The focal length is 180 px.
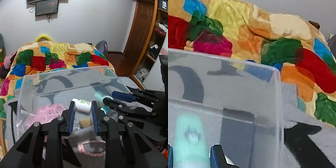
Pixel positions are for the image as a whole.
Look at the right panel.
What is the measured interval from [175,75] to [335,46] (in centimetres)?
161.7

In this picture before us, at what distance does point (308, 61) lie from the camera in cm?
58.0

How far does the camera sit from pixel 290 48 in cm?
62.7

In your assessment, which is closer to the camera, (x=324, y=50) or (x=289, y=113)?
(x=289, y=113)

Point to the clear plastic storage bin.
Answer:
(268, 122)

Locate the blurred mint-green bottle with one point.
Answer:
(191, 164)

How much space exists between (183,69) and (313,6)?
64.08 inches

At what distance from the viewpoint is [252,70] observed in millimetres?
190

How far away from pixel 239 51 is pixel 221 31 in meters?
0.115

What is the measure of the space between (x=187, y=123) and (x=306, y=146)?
0.154 meters

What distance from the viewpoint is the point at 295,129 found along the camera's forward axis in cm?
23.3

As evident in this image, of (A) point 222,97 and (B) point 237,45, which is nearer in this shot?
(A) point 222,97

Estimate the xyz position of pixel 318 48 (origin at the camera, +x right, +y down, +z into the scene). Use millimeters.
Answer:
(267, -138, 683)

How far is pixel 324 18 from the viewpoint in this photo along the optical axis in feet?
5.162

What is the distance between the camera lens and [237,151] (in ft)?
0.617

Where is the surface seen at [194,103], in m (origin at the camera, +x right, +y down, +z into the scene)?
(-0.070, 0.023, 0.219)

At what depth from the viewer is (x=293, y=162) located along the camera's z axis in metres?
0.195

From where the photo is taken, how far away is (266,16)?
747 mm

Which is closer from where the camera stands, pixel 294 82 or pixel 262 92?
pixel 262 92
